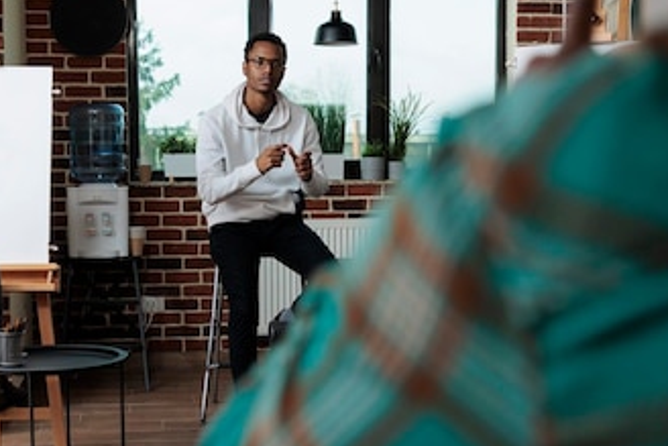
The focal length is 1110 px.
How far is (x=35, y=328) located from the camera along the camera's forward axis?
5.33 meters

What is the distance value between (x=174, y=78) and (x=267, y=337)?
149 cm

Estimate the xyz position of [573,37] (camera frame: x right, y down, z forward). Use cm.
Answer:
(13, -10, 61)

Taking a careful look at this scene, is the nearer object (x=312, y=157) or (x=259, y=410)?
(x=259, y=410)

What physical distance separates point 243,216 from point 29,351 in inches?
51.8

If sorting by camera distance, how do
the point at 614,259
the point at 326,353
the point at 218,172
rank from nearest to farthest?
the point at 614,259 → the point at 326,353 → the point at 218,172

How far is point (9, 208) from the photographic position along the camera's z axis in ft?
12.3

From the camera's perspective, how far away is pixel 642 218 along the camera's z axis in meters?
0.46

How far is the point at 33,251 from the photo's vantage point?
3737mm

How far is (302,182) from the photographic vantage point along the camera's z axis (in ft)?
14.4

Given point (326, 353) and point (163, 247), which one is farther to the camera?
point (163, 247)

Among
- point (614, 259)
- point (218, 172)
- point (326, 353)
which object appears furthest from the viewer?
point (218, 172)

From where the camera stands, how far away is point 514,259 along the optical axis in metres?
0.48

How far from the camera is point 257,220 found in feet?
14.3

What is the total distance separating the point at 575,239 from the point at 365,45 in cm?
574

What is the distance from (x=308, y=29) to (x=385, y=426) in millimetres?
5656

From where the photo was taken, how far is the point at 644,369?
465 mm

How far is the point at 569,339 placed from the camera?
472 mm

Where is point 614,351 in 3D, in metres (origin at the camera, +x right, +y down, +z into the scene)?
(0.12, 0.05, 0.47)

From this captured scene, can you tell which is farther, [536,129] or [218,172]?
[218,172]

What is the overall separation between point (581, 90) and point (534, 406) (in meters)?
0.14

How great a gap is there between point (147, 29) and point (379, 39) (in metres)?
1.26

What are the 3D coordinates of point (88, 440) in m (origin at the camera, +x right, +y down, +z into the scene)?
(-0.92, 0.82, 4.10)
